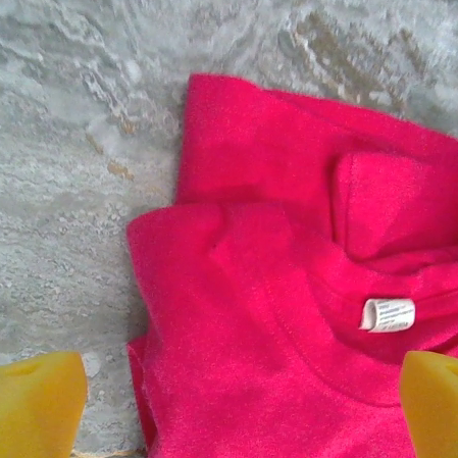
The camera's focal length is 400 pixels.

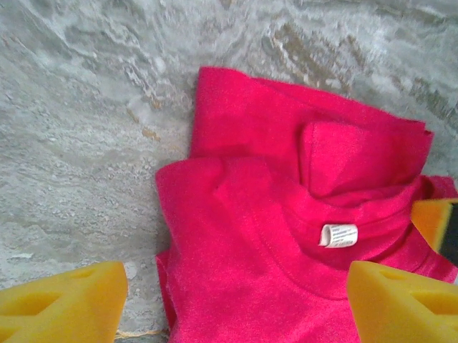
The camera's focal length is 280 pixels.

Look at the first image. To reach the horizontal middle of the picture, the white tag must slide left.
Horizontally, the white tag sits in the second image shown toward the right.
